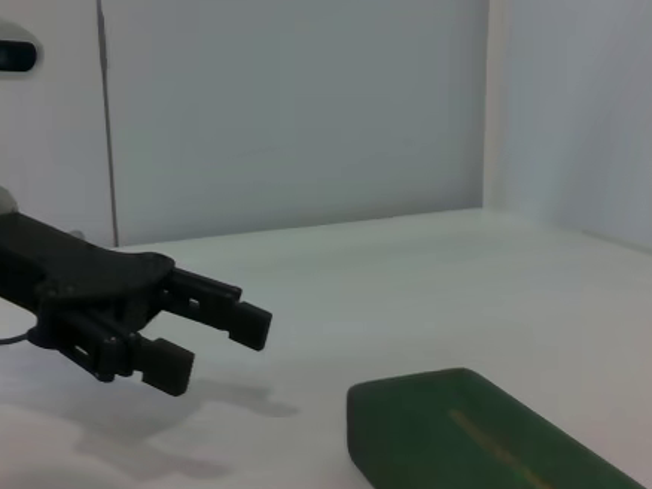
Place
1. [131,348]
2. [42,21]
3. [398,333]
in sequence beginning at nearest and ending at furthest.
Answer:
[131,348]
[398,333]
[42,21]

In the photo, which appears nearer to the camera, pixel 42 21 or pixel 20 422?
pixel 20 422

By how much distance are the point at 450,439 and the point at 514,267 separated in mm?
390

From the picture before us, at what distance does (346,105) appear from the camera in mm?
866

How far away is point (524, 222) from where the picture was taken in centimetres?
88.3

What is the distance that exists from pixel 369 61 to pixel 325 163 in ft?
0.350

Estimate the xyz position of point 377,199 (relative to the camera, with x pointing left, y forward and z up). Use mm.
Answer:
(-52, 912, 46)

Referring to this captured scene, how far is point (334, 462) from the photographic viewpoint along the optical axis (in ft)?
1.376

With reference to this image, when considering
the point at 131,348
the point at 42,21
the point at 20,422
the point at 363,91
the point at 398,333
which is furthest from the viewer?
the point at 363,91

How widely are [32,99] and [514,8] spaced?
456 mm

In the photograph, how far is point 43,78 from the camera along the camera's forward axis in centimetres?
73.9

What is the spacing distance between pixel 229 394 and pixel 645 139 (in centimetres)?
43.3

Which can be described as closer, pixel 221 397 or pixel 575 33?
pixel 221 397

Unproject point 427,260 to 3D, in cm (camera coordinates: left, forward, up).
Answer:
(-8.5, 75.0, -1.3)

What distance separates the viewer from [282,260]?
0.748 metres

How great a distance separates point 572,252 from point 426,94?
22.8 centimetres

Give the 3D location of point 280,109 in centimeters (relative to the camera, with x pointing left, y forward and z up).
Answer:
(4.2, 83.7, 12.6)

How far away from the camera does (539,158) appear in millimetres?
867

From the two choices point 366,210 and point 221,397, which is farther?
point 366,210

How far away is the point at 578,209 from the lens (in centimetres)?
83.0

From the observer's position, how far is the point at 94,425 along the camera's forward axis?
455mm

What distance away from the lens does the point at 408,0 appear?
863 mm

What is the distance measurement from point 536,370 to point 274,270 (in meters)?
0.257
